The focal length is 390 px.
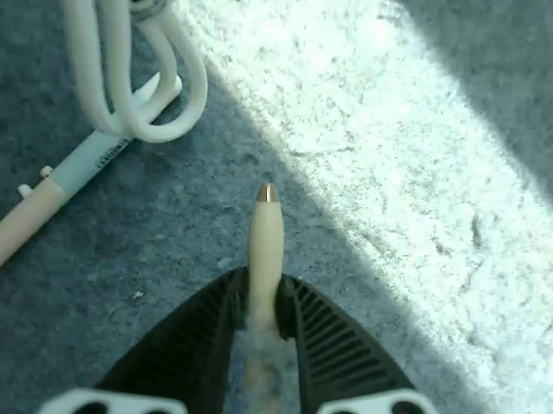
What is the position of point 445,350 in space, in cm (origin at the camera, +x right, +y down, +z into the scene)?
(7.4, 6.7, 18.3)

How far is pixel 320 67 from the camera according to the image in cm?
16.5

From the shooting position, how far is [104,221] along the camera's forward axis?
0.547ft

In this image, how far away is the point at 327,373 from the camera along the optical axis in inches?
3.36

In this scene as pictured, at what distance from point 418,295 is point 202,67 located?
0.452 ft

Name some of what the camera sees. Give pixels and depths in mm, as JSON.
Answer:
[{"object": "grey desk", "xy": [389, 172], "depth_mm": 172}, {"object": "cream pen", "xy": [265, 225], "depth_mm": 131}]

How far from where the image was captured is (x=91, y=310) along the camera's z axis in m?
0.170

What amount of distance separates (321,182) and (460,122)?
0.218ft

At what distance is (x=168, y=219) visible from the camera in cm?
16.8

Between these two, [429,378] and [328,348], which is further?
[429,378]

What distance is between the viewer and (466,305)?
7.13 inches

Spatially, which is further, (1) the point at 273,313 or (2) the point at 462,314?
(2) the point at 462,314

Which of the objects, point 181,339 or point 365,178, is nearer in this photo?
point 181,339

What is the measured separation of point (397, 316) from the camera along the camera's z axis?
7.07 inches

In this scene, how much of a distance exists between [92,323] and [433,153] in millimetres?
167

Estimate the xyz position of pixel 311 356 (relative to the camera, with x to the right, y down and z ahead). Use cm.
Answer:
(0.6, 3.5, 9.1)

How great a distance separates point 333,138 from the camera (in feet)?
0.553

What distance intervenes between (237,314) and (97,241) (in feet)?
0.289
